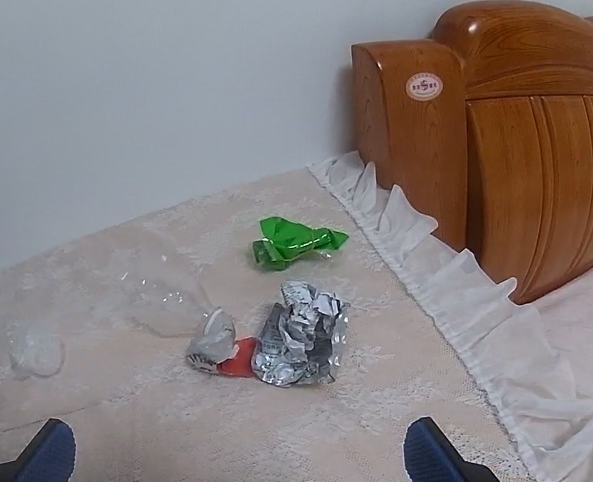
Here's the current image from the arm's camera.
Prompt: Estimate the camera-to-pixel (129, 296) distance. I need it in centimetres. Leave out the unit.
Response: 41.9

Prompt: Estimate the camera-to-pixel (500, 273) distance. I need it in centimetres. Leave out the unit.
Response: 62.1

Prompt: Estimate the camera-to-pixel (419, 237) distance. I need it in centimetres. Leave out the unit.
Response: 44.5

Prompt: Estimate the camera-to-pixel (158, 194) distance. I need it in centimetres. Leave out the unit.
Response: 54.0

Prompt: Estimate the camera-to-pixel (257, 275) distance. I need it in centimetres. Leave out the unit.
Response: 42.9

